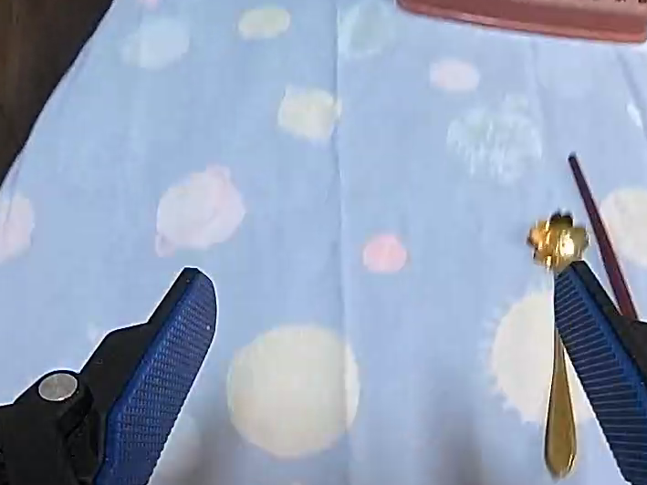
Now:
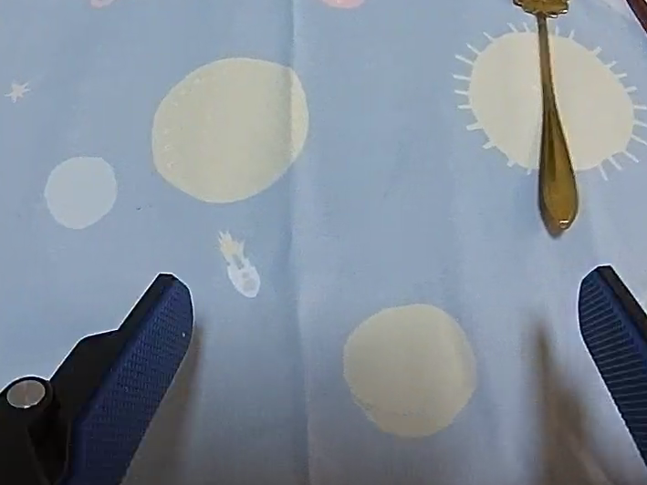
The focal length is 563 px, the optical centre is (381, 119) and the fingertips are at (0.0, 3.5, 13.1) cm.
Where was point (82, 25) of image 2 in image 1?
[145, 272]
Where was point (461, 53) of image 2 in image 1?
[487, 319]
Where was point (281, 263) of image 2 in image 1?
out of view
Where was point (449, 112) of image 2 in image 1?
[476, 378]
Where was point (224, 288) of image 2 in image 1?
out of view
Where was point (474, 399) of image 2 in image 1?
out of view
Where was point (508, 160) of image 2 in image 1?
[522, 418]
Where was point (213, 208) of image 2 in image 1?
[283, 460]
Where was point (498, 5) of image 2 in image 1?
[521, 264]
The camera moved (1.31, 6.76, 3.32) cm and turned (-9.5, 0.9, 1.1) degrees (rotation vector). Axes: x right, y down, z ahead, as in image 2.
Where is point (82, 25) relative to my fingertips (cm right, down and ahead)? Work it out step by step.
In image 1: (145, 272)
Lens distortion: too large to triangulate
Depth ≈ 19.5 cm
Right of the camera ≈ -11.6 cm
Down from the camera ≈ -3.6 cm
Offset = (right, down, depth) - fingertips = (-11.6, -3.6, 19.5) - (0.0, 3.5, 13.1) = (-11.6, -7.1, 6.4) cm
Would the fingertips close on that exact spot? no
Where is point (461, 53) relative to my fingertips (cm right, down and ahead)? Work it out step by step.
In image 1: (487, 319)
Lens distortion: too large to triangulate
Depth ≈ 19.6 cm
Right of the camera = (x - centre x) · depth / focal length = (461 - 381) · 19.6 / 563 = 2.8 cm
Down from the camera = (y - centre y) · depth / focal length = (53 - 119) · 19.6 / 563 = -2.3 cm
Offset = (right, down, depth) - fingertips = (2.8, -2.3, 19.6) - (0.0, 3.5, 13.1) = (2.8, -5.8, 6.5) cm
Would the fingertips close on that exact spot? no
